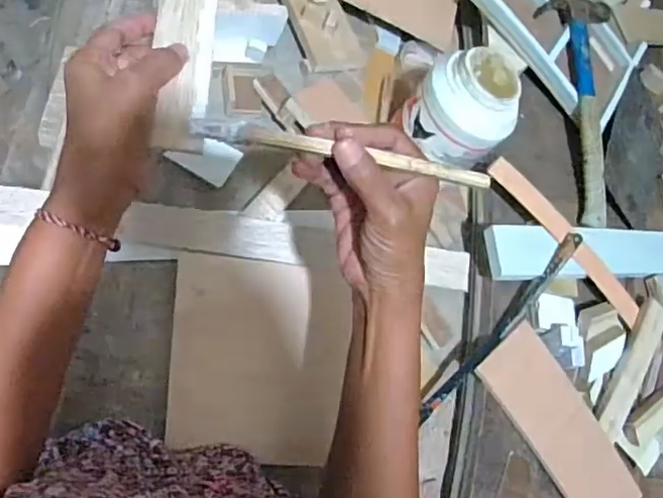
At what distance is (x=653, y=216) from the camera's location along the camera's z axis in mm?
755

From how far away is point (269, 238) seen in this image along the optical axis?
0.574m

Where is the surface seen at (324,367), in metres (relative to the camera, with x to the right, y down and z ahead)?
(-0.004, 0.103, 0.543)

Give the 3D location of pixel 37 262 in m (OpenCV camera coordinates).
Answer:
(-0.146, 0.006, 0.285)

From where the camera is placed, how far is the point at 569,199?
72.5cm

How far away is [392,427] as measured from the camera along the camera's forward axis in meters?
0.389

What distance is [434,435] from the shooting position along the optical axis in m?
0.607

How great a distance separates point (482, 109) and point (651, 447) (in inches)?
15.63

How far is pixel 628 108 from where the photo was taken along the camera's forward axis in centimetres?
74.7

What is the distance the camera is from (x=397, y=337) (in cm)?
38.9

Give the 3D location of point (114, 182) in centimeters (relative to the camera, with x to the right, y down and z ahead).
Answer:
(-10.9, -3.5, 30.2)

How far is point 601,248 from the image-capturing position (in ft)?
2.127

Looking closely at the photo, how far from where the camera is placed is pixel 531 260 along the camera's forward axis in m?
0.604
